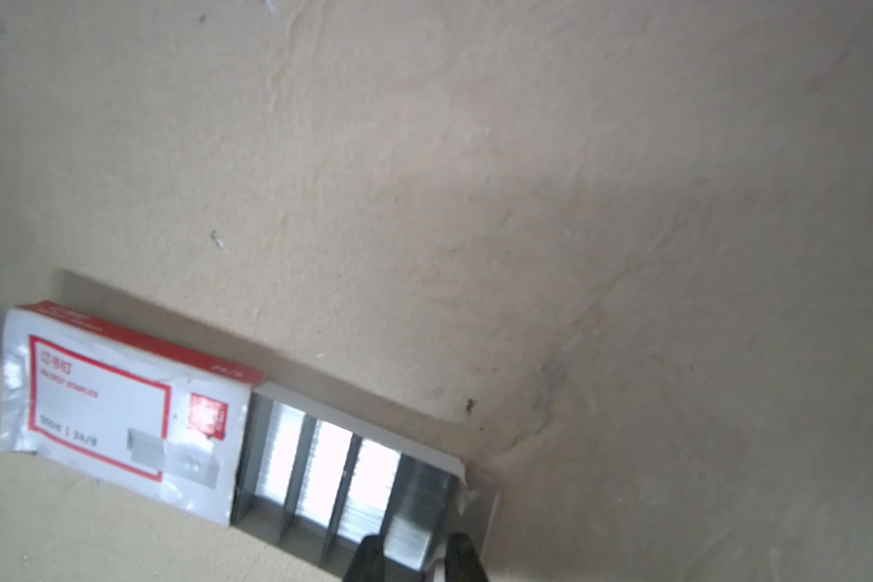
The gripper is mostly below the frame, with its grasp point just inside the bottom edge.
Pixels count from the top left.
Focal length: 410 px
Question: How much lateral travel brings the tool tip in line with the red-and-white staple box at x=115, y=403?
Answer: Something like 7.7cm to the left.

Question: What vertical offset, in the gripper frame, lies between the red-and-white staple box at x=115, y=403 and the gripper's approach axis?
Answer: Should be 2.4cm up.

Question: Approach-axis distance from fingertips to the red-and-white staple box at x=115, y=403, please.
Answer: That'd be 2.6cm.

